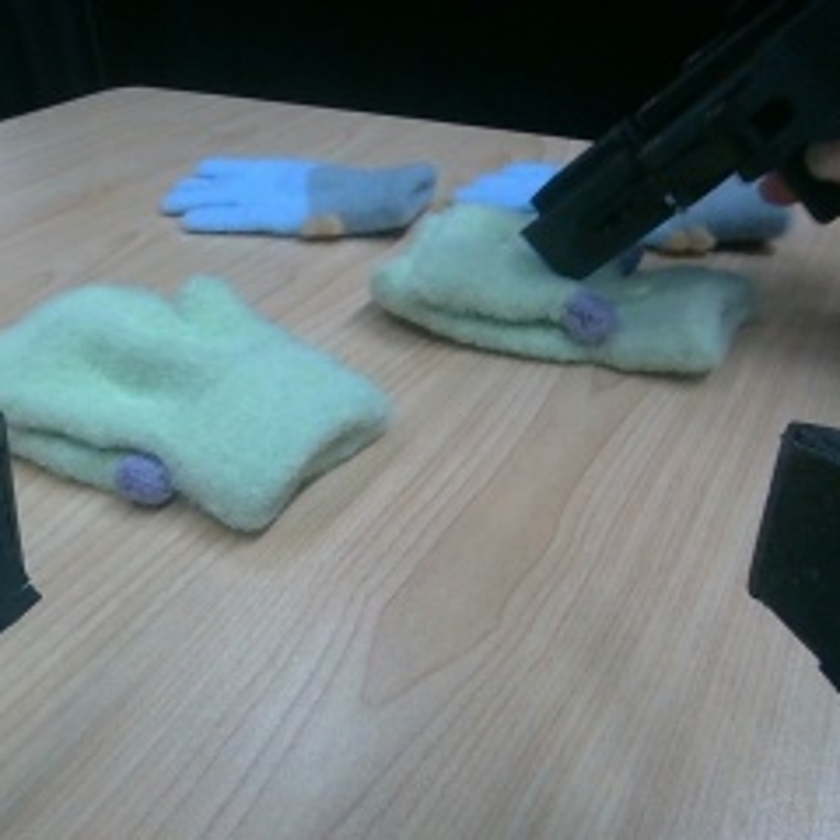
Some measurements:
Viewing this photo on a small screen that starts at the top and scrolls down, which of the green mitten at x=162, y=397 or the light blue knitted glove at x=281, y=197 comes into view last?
the green mitten

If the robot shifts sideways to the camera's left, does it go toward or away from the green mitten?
toward

